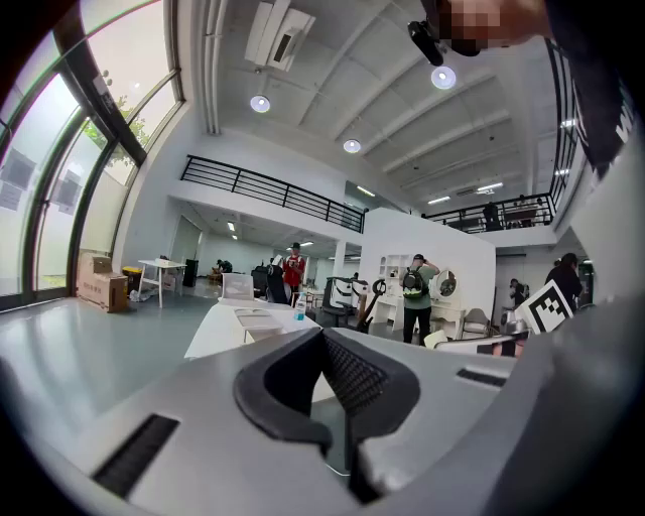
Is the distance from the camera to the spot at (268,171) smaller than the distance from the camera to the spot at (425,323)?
no
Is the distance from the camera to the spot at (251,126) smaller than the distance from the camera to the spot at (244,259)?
yes
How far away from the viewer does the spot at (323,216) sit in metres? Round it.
5.5 m
